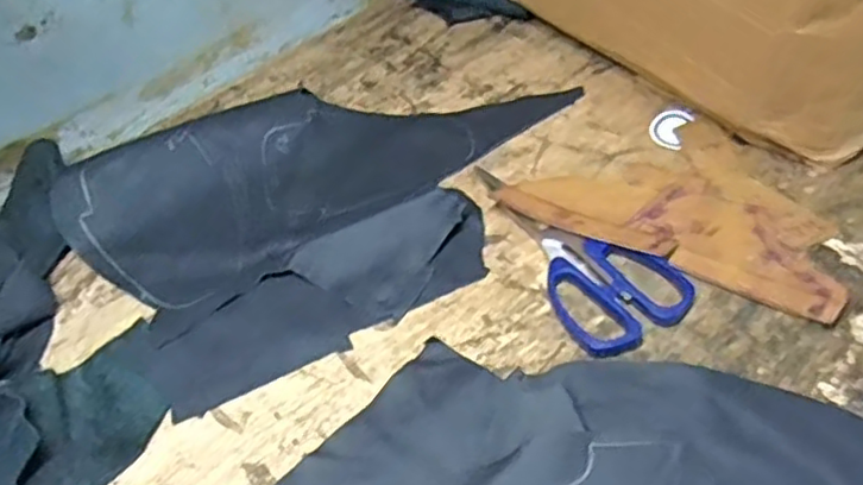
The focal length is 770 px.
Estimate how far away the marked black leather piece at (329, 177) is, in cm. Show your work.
Opposite edges: (80, 254), (579, 89)
Physical span ≈ 40.9 cm
Span in the image = sqrt((579 - 80)^2 + (254 - 89)^2) = 526 px
Distance = focal length * physical span / span in the image = 770 * 40.9 / 526 = 59.9 cm
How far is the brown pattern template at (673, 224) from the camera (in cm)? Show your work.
Opposite edges: (491, 188), (839, 316)
Physical span ≈ 26.2 cm
Span in the image = sqrt((839 - 491)^2 + (316 - 188)^2) = 371 px
Distance = focal length * physical span / span in the image = 770 * 26.2 / 371 = 54.4 cm
